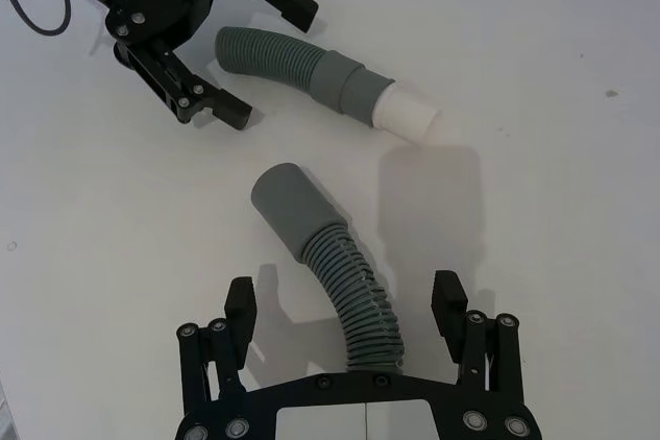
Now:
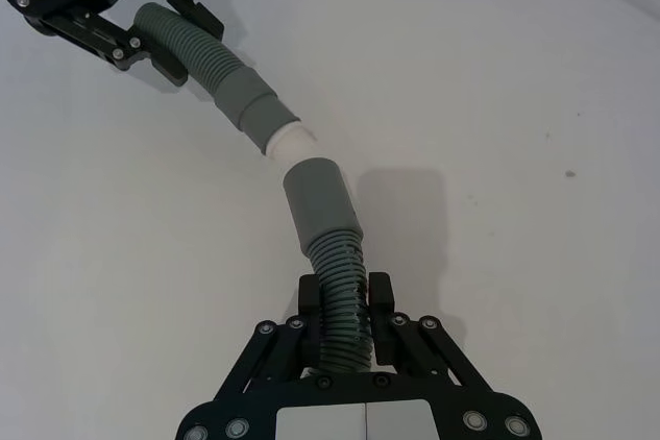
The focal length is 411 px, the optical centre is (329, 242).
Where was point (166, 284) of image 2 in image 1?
[185, 254]
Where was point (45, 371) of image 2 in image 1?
[75, 352]
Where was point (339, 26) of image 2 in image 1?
out of view
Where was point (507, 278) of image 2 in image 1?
[550, 209]
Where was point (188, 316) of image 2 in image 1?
[211, 284]
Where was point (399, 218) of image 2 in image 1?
[424, 159]
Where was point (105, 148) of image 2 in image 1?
[112, 126]
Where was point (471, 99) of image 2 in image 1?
[491, 25]
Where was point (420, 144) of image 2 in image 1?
[439, 79]
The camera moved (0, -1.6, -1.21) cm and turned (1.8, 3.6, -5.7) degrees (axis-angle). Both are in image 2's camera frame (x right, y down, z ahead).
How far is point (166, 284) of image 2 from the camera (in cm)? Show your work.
In image 1: (185, 254)
Lens distortion: small
With the camera's turn undone = (185, 254) rotated by (-1.8, -3.6, 5.7) degrees = (154, 251)
Parallax in y = 251 - 284 = -33 px
Pixels from centre = 251 - 242 = 9 px
Depth = (focal length * move down - pixels from centre * move ahead) / parallax = (411 * (-1.6) - 9 * (-1.21)) / (-33) = (-657.6 - (-10.89)) / (-33) = -646.71 / (-33) = 19.6 cm
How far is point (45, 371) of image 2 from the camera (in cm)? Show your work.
In image 1: (75, 352)
Lens distortion: small
With the camera's turn undone = (75, 352) rotated by (-1.8, -3.6, 5.7) degrees = (24, 343)
Parallax in y = 343 - 371 = -28 px
Pixels from centre = 343 - 242 = 101 px
Depth = (focal length * move down - pixels from centre * move ahead) / parallax = (411 * (-1.6) - 101 * (-1.21)) / (-28) = (-657.6 - (-122.21)) / (-28) = -535.39 / (-28) = 19.1 cm
